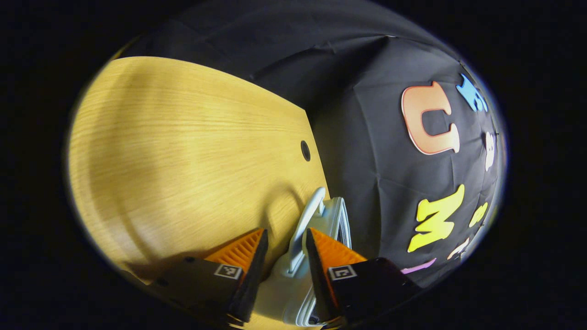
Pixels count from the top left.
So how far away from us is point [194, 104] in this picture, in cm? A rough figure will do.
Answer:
Measured from the camera, point [194, 104] is 9 cm away.
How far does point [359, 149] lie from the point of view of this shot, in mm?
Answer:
Relative to the camera, point [359, 149] sits at a depth of 413 mm.
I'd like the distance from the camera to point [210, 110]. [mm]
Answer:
The range from the camera to point [210, 110] is 102 mm.
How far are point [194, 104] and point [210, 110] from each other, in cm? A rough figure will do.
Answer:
Taking depth into account, point [194, 104] and point [210, 110] are 2 cm apart.
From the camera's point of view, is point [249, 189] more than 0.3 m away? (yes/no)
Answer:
no
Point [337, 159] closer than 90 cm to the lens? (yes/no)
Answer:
yes
